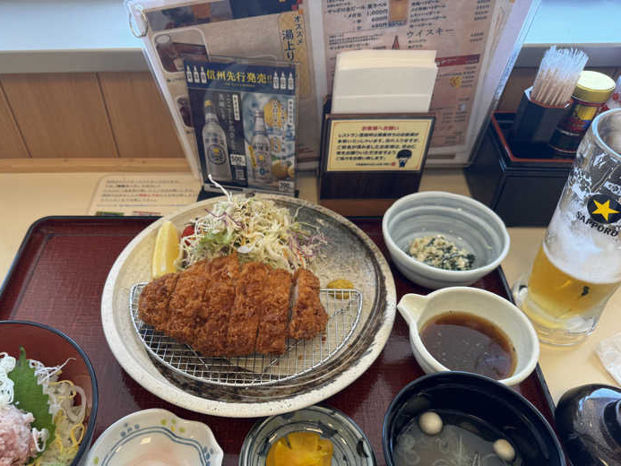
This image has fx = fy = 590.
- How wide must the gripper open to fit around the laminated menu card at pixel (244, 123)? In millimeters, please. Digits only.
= 112
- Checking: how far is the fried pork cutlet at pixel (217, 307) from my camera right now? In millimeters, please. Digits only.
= 533
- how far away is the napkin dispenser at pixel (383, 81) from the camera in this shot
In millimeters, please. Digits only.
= 570
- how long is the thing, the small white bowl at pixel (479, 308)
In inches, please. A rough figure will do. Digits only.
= 5
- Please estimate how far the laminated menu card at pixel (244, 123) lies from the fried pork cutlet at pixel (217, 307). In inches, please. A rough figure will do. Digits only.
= 8
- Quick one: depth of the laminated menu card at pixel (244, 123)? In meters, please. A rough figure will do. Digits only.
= 0.63
